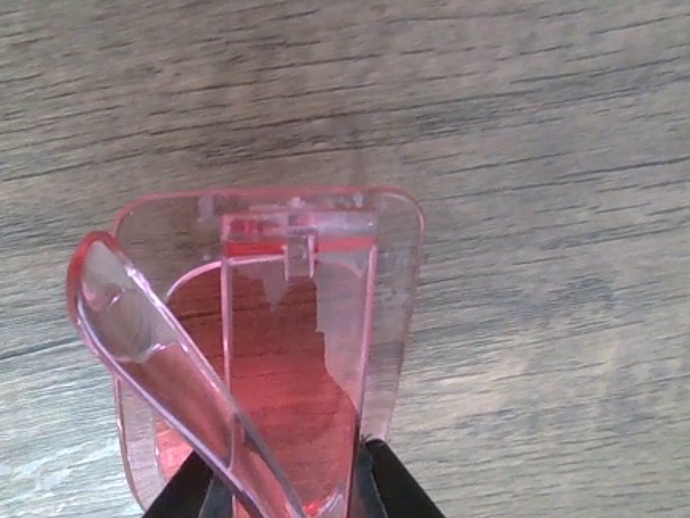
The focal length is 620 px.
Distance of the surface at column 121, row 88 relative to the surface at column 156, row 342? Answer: around 4.1 cm
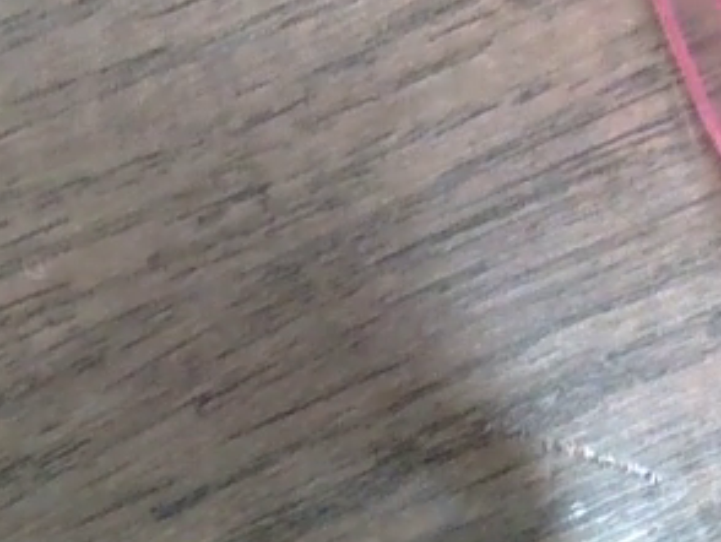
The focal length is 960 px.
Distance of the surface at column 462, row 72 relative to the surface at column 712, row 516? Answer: around 6.0 cm
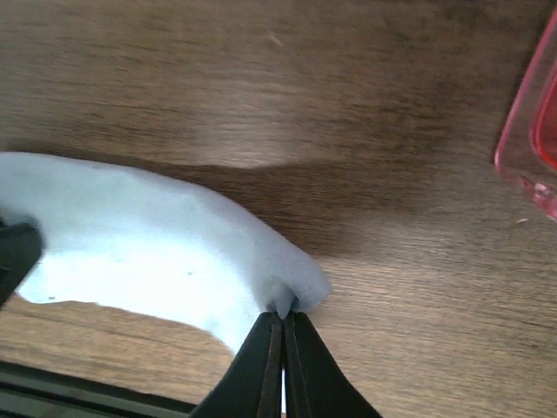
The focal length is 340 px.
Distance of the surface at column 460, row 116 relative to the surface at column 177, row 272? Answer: around 10.6 cm
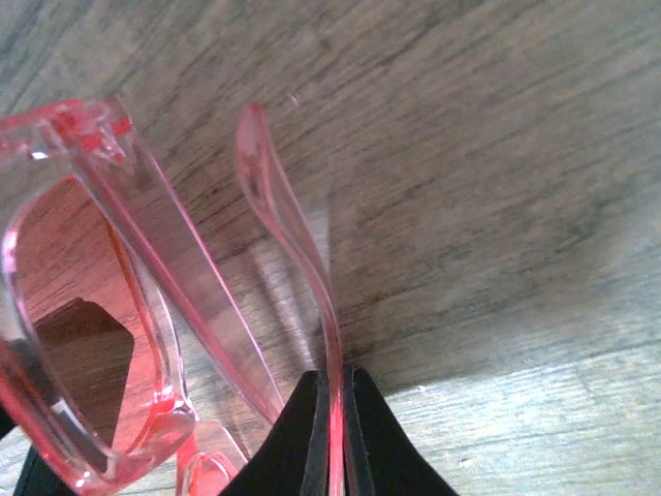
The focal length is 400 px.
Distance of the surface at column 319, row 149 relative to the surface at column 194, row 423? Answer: around 9.8 cm
